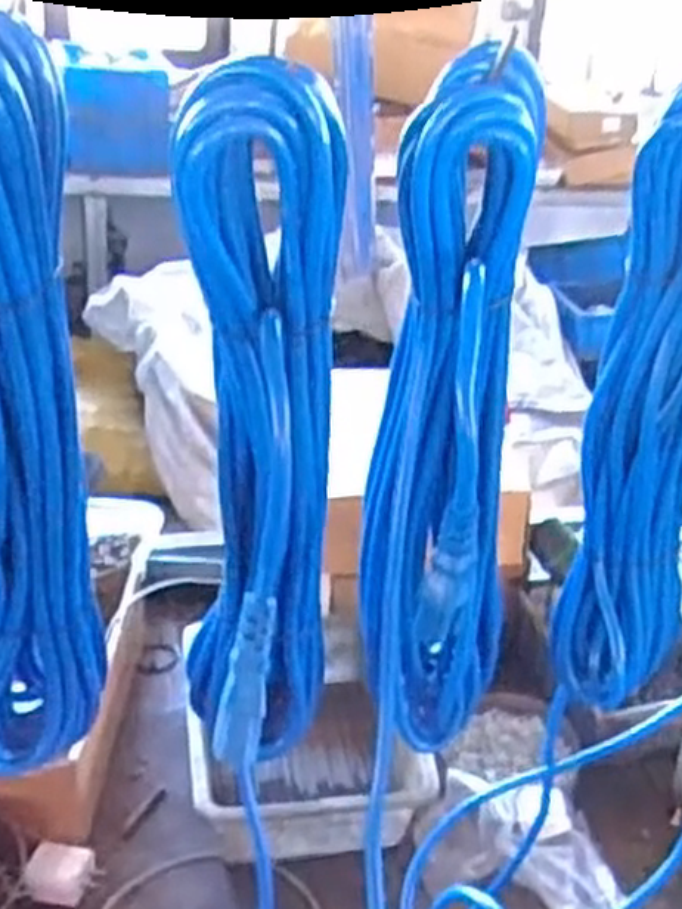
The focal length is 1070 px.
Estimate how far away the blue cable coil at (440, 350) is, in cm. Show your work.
Opposite edges: (480, 44), (418, 749)
Real size ≈ 33.8 cm
Size in pixels = sqrt((480 - 418)^2 + (749 - 44)^2) = 708 px
Depth = focal length * real size / size in pixels = 1070 * 33.8 / 708 = 51.1 cm
